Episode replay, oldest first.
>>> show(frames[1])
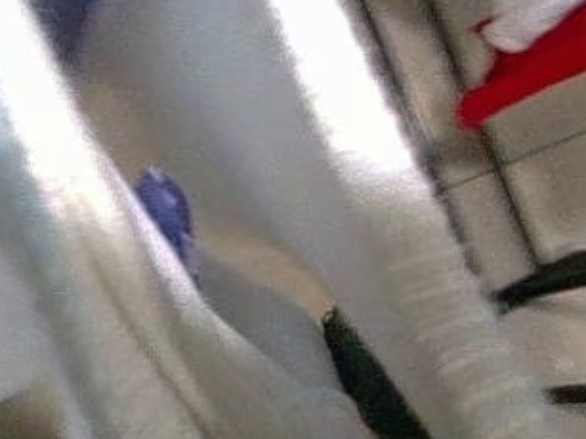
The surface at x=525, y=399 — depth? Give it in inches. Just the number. 3.0
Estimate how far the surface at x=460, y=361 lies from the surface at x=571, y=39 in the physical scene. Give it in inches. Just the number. 34.0
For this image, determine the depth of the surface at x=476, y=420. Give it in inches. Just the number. 2.9
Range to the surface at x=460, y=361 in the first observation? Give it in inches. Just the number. 2.9
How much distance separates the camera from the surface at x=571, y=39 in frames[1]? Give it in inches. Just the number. 33.9
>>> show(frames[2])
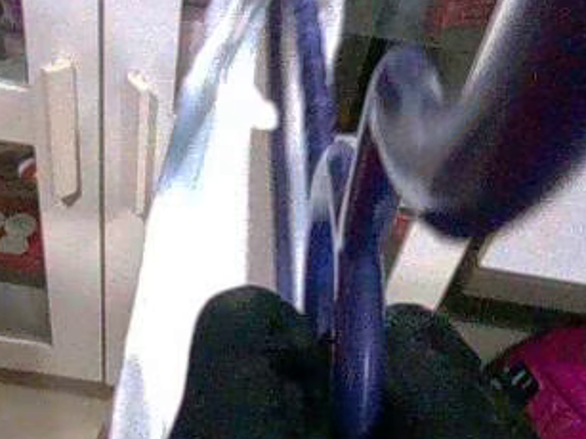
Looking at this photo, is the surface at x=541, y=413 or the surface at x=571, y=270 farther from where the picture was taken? surface at x=541, y=413
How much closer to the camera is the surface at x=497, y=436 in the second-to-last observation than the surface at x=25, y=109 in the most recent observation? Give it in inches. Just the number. 22.4
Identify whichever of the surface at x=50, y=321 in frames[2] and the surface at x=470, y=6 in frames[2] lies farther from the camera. surface at x=50, y=321 in frames[2]
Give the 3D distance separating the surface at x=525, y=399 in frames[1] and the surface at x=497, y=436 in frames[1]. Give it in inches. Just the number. 0.2
